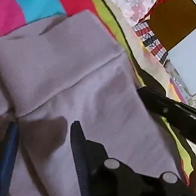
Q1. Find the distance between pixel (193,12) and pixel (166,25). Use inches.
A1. 10.4 in.

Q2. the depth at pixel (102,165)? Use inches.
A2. 3.4 in.

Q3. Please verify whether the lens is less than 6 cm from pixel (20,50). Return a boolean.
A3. False

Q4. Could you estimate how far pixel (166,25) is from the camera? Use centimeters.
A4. 146.8 cm.

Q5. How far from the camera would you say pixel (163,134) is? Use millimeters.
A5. 219 mm.

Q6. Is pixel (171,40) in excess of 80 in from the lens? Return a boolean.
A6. False

